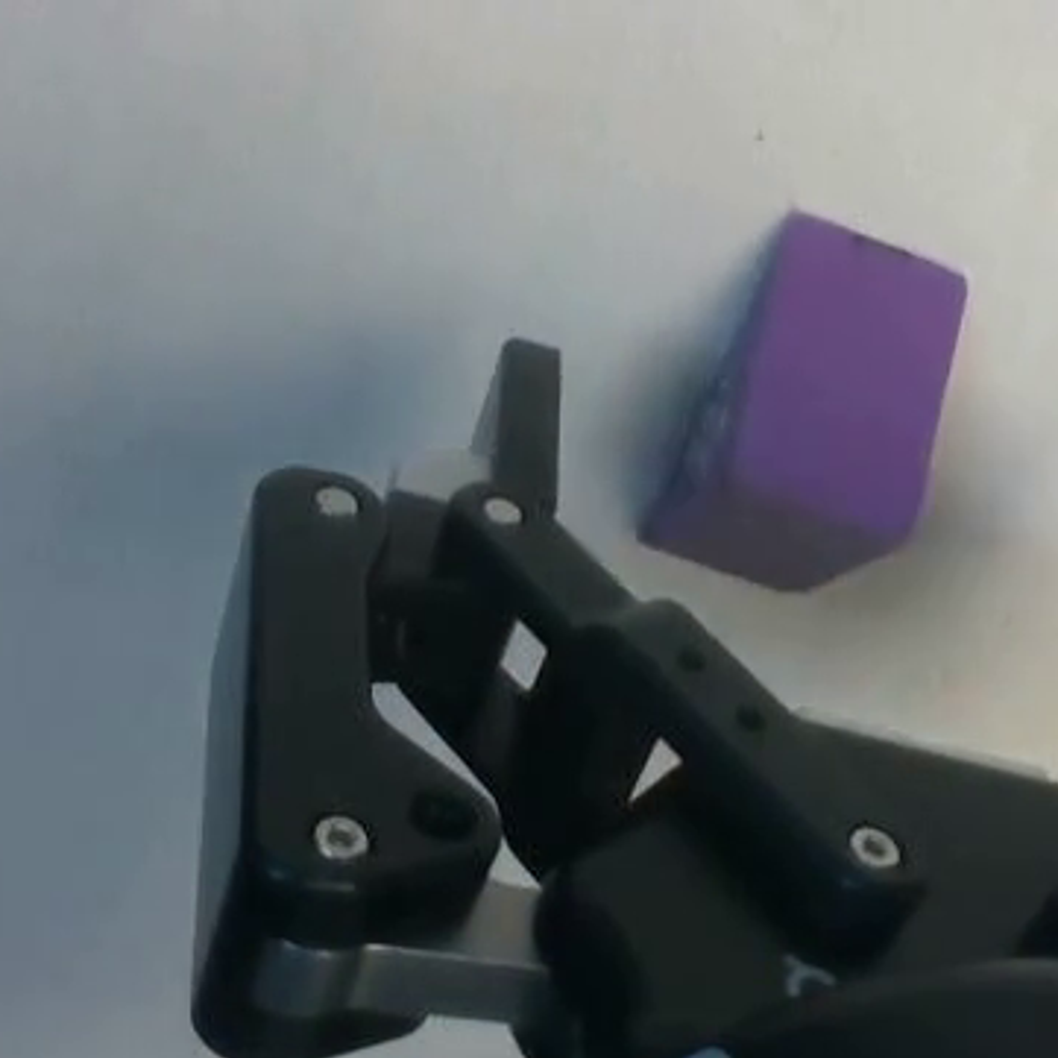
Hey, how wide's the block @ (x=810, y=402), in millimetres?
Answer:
I'd estimate 35 millimetres.
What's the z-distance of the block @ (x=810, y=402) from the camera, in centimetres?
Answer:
Close to 25.5 centimetres.
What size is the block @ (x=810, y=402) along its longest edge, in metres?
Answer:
0.056 metres or so.
